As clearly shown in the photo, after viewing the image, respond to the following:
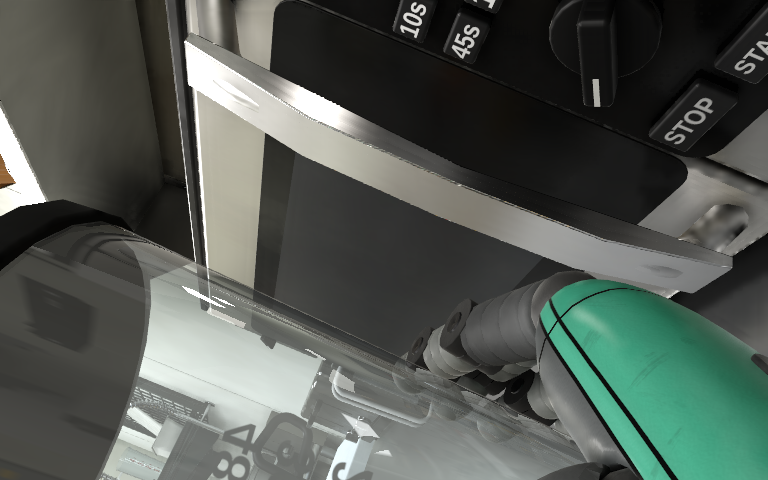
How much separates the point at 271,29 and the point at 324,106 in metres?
0.057

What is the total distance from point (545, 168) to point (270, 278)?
266 millimetres

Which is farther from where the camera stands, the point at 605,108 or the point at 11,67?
the point at 11,67

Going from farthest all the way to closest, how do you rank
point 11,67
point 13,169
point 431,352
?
point 13,169
point 11,67
point 431,352

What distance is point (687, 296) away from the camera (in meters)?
0.387

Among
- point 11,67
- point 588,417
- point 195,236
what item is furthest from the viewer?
point 11,67

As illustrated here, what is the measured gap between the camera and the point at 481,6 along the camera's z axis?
23.3cm

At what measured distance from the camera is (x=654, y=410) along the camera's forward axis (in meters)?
0.094

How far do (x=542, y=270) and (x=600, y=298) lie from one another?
0.251 metres

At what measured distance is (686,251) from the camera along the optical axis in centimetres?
25.7

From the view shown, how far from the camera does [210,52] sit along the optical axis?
0.254 meters

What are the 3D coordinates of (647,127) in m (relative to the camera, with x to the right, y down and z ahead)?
(0.102, -0.044, 0.260)

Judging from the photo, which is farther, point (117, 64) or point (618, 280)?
point (117, 64)

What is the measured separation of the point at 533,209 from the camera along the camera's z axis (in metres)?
0.251

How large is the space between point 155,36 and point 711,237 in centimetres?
92.8

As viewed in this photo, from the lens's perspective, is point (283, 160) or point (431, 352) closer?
point (431, 352)

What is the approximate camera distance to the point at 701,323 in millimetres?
115

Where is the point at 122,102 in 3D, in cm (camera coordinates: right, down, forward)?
(-40.8, -21.4, 104.3)

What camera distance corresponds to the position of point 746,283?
33.4 cm

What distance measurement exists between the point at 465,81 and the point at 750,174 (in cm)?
11.8

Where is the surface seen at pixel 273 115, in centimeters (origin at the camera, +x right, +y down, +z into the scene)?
(-4.3, -4.9, 26.1)

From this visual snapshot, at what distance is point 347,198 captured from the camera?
37.4 cm

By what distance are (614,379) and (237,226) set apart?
1.234 feet
